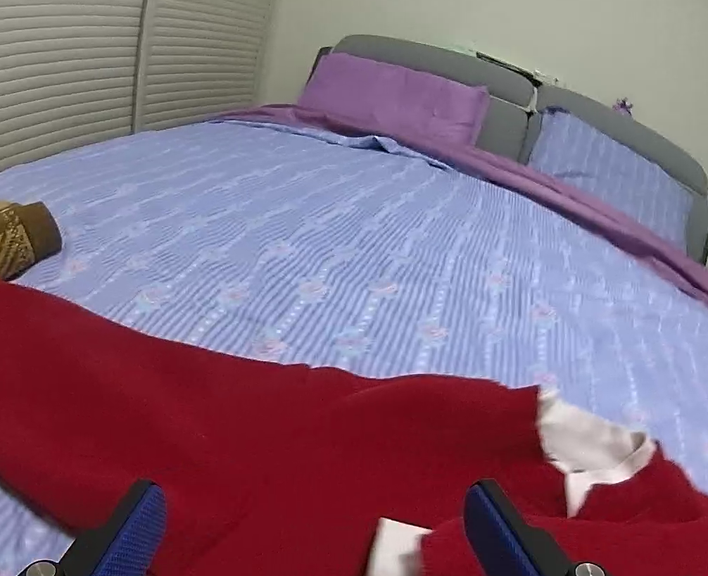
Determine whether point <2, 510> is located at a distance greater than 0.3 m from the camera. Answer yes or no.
No
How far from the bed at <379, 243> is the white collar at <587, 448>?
0.302 m
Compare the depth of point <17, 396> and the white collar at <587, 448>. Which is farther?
The white collar at <587, 448>
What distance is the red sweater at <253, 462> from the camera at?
0.194 m
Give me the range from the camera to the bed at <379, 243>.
0.473 m
